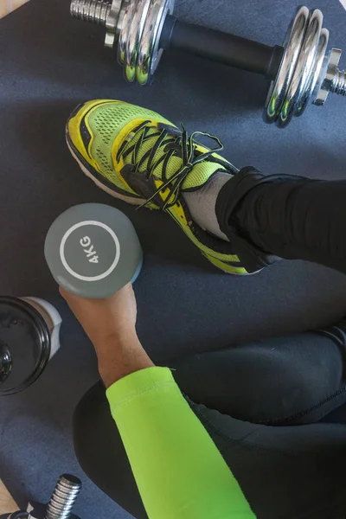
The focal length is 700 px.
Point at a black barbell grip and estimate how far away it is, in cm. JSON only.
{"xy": [221, 47], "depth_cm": 74.7}
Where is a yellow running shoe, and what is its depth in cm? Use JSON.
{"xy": [149, 165], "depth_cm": 76.9}
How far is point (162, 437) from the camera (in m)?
0.583
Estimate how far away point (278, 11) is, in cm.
82.8
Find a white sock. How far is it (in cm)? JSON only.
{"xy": [207, 204], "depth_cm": 72.0}
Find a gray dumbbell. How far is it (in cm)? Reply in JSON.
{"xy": [92, 251], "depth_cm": 72.1}
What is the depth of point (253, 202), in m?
0.644
